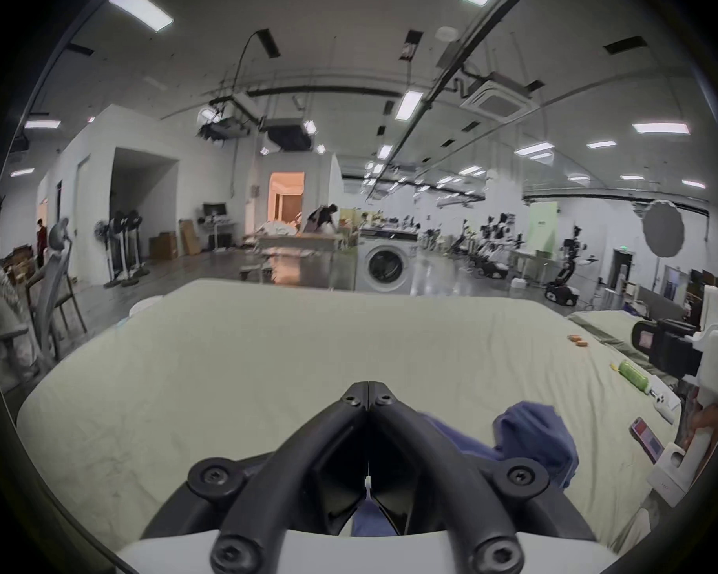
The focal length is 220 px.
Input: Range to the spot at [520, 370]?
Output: approximately 0.46 meters
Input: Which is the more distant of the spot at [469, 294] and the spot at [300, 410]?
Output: the spot at [469, 294]
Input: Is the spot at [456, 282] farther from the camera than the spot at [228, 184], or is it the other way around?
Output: the spot at [228, 184]
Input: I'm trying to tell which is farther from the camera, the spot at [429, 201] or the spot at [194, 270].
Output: the spot at [429, 201]
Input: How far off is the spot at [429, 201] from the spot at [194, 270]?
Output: approximately 7.72 meters
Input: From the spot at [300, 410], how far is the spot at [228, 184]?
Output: approximately 7.02 meters
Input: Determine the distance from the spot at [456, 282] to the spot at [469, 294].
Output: approximately 0.80 meters
